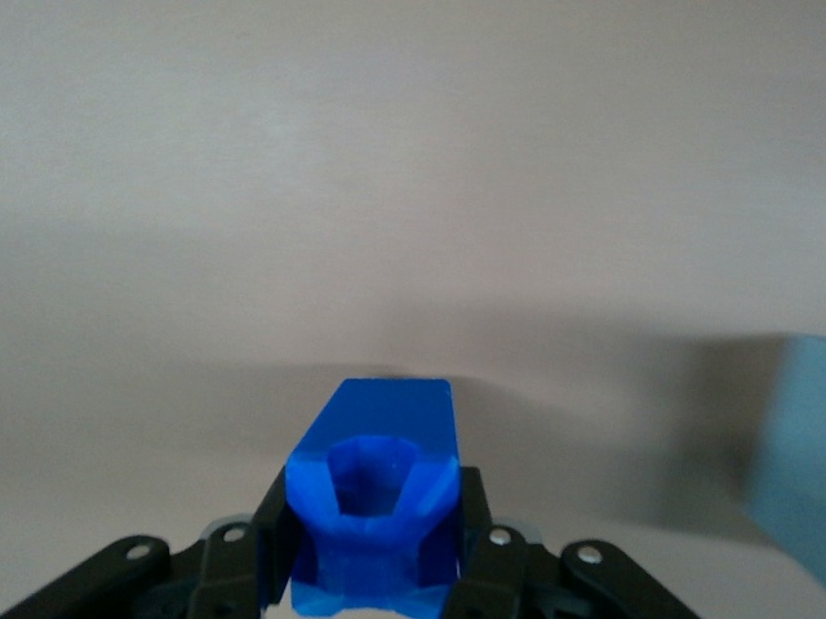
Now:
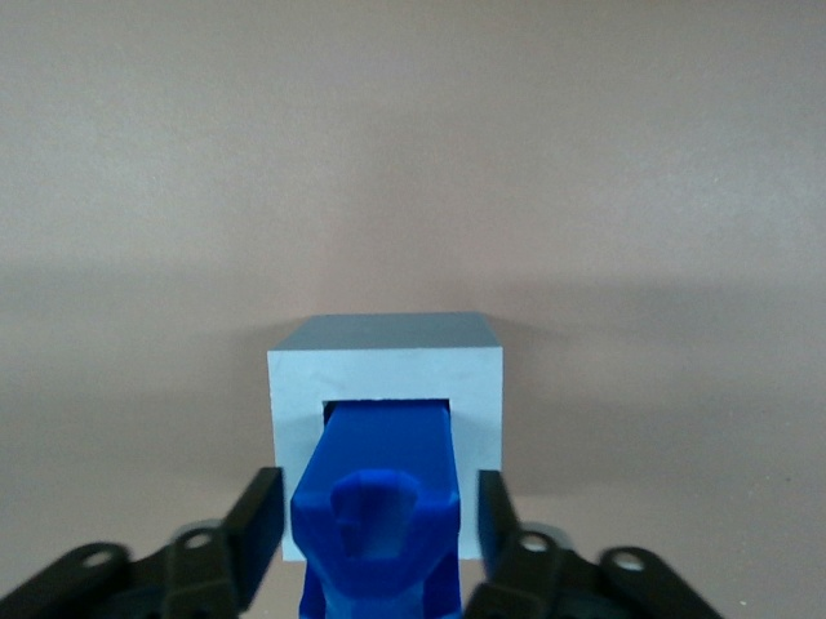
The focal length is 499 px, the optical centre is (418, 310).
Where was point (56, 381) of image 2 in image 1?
[459, 368]
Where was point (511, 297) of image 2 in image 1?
out of view
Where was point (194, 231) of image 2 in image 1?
[666, 217]
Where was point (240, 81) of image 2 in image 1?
[768, 48]
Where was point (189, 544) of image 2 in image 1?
on the gripper
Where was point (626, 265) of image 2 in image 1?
out of view
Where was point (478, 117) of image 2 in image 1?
out of view
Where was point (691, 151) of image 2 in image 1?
out of view
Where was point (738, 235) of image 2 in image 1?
out of view
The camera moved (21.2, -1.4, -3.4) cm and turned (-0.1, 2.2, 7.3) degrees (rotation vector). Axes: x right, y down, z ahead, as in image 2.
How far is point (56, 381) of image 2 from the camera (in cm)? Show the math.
Match in image 1: (459, 368)
Lens distortion: small
Corrected for the turn = (459, 368) rotated by (0.1, -2.2, -7.3) degrees = (447, 363)
Parallax in x = 447 - 56 = 391 px
Pixels from centre = 447 - 418 = 29 px
Depth = (focal length * move right - pixels from centre * move ahead) / parallax = (499 * 21.2 - 29 * (-3.4)) / 391 = (10578.8 - (-98.6)) / 391 = 10677.4 / 391 = 27.3 cm
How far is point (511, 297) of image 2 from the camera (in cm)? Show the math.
Match in image 1: out of view, so can't triangulate
Depth ≈ 26.5 cm
